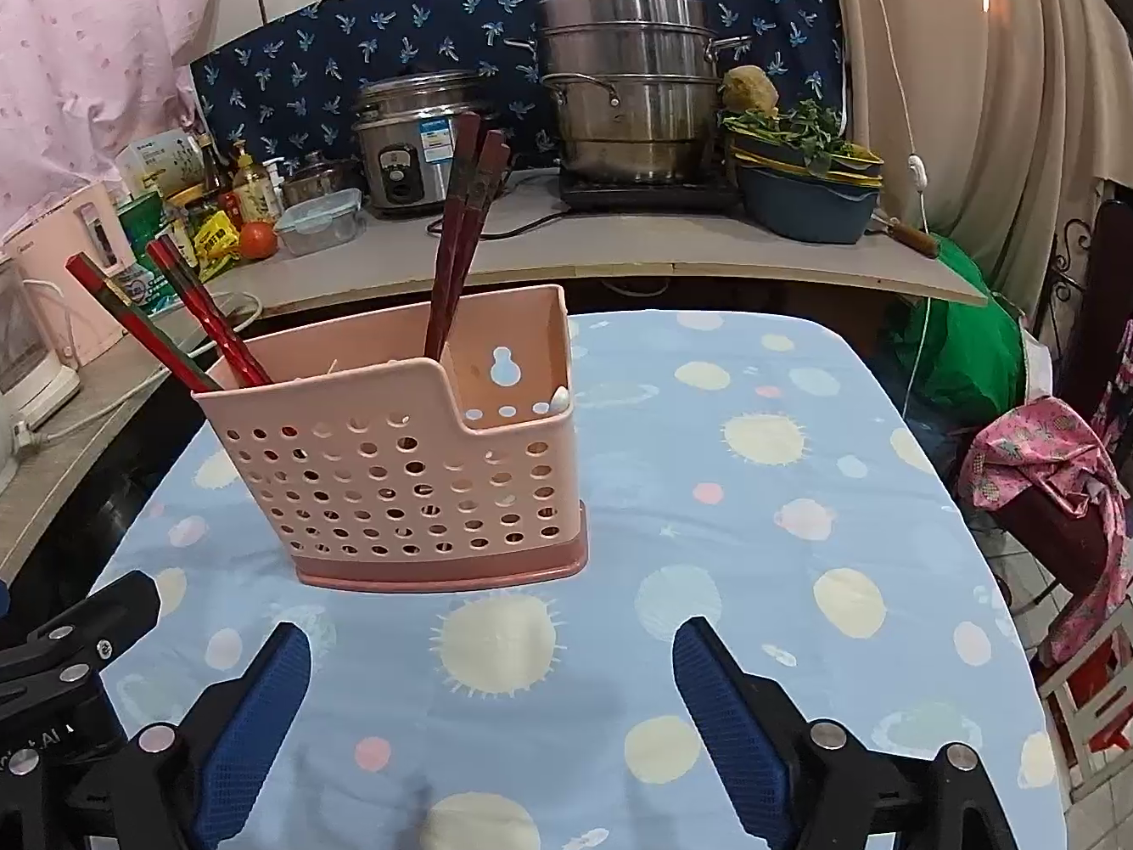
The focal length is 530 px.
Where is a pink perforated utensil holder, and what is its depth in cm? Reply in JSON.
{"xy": [396, 470], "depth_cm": 24.5}
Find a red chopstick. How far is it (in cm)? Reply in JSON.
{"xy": [81, 267], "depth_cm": 15.6}
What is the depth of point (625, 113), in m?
0.583
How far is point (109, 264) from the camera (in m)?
0.573
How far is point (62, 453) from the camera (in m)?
0.400
